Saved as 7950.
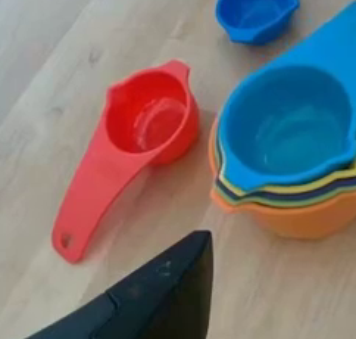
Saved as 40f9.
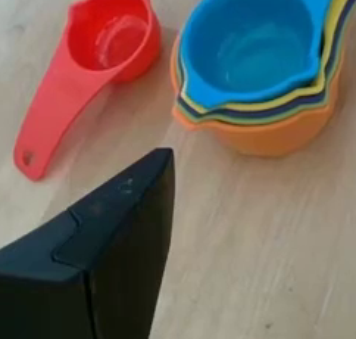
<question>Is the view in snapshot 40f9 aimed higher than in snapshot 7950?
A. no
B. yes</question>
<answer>A. no</answer>
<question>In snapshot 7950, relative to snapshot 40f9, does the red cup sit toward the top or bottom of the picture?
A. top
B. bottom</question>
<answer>B. bottom</answer>
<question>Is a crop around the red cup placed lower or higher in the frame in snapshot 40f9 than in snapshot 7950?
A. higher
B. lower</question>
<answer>A. higher</answer>
